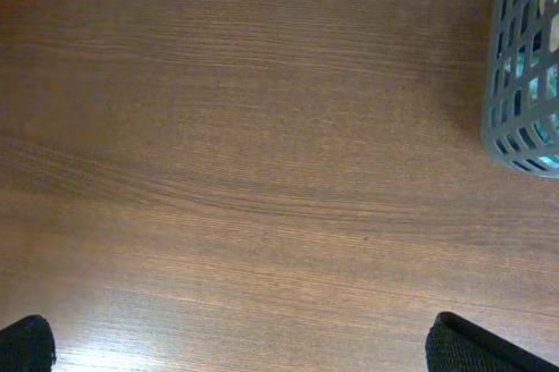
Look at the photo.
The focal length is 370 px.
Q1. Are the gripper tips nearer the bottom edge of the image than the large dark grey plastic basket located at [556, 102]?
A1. yes

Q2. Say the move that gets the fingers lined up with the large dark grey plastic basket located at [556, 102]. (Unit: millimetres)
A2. 197 to the right, 28 up

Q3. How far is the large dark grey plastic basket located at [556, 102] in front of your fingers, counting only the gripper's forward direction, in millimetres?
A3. 170

